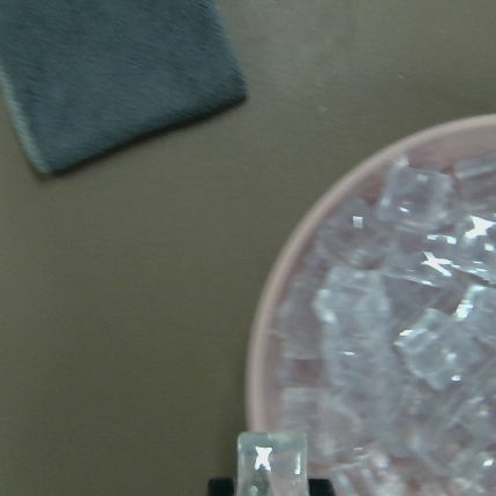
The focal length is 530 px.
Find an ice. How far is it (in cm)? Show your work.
Location: (272, 458)
Opposite edges: (238, 464), (306, 464)
Size in the image = 306 - 238 = 68 px
Actual size: about 1.9 cm
Depth = focal length * actual size / size in the image = 530 * 1.9 / 68 = 14.8 cm
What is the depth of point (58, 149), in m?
0.28
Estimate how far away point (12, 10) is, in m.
0.29
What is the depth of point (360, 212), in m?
0.21
